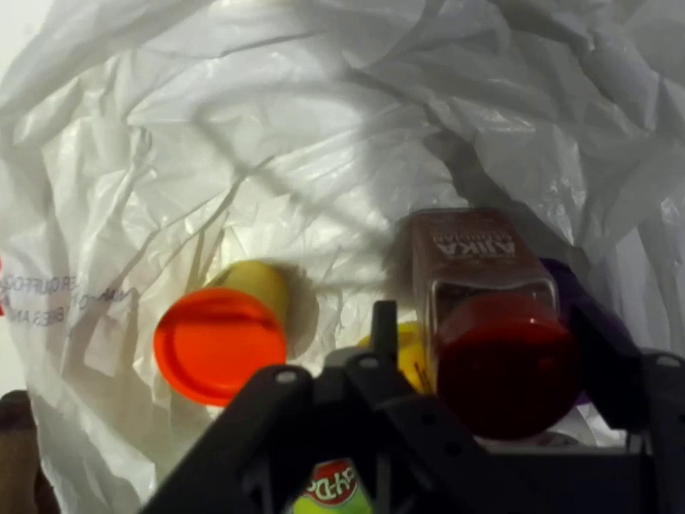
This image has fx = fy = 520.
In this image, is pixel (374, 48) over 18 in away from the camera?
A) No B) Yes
A

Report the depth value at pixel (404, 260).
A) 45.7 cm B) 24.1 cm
B

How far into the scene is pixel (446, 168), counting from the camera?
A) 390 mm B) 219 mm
B

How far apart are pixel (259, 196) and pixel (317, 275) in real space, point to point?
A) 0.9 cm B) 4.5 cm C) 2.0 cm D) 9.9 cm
B

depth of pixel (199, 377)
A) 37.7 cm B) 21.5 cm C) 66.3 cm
B

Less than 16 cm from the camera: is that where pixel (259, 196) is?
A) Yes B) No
B

